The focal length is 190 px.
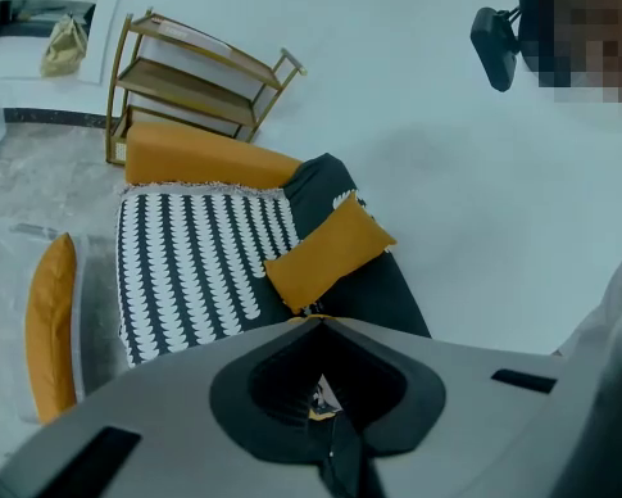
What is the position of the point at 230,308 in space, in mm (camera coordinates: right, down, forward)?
(-207, 155, 481)

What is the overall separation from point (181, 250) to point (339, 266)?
42.8cm

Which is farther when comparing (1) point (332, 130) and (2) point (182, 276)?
(1) point (332, 130)

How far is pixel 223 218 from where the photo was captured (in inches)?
22.84

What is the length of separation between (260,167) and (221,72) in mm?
678

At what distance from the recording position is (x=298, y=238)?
752mm

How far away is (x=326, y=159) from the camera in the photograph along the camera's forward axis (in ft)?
2.283

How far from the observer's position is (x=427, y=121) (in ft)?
1.638

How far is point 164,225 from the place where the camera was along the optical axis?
1.512ft

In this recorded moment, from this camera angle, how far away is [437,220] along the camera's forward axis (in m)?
0.542

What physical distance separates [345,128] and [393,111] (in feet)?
0.727

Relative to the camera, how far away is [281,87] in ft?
2.203

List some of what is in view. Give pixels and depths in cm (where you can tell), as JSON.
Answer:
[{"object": "wooden shelf rack", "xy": [194, 75], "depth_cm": 65.6}, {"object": "orange bolster", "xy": [208, 161], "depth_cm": 49.3}, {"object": "orange pillow", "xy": [50, 324]}]

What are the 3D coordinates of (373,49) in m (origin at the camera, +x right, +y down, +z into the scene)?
(0.258, -0.862, 0.552)

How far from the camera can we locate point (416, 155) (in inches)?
21.83

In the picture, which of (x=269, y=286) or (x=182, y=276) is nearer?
(x=182, y=276)

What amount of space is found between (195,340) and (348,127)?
2.957 ft

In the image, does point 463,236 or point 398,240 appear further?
point 398,240
